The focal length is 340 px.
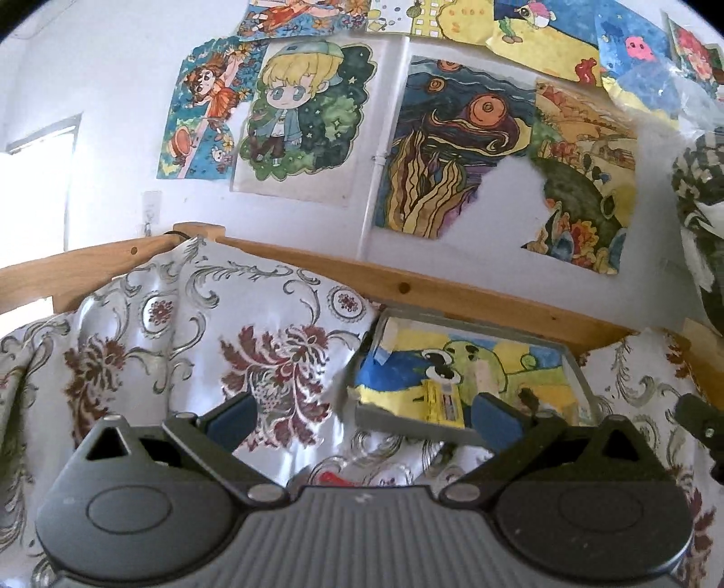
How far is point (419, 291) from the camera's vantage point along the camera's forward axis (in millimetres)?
567

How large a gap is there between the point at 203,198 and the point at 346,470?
0.626 meters

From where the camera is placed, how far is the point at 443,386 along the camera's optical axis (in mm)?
445

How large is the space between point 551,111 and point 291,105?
51.9 cm

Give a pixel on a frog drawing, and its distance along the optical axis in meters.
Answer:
[488, 369], 0.506 meters

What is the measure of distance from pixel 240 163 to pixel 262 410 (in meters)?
0.523

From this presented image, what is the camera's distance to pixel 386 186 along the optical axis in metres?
0.588

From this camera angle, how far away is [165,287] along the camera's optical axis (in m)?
0.394

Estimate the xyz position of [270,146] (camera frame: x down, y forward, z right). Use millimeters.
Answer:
(-339, 600, -192)

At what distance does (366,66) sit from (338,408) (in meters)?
0.615

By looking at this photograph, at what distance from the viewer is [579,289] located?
22.71 inches

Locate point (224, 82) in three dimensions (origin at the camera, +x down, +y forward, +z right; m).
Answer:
(-0.520, 0.573, -0.316)

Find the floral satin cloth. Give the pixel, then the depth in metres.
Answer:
(204,326), 0.361 metres

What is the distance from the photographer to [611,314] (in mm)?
575

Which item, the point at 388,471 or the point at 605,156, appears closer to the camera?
the point at 388,471

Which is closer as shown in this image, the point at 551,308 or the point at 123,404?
the point at 123,404

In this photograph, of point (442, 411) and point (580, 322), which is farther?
point (580, 322)

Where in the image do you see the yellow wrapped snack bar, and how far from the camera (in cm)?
(441, 401), 41.4 cm

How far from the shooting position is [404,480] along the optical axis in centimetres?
33.8

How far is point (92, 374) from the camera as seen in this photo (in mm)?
264
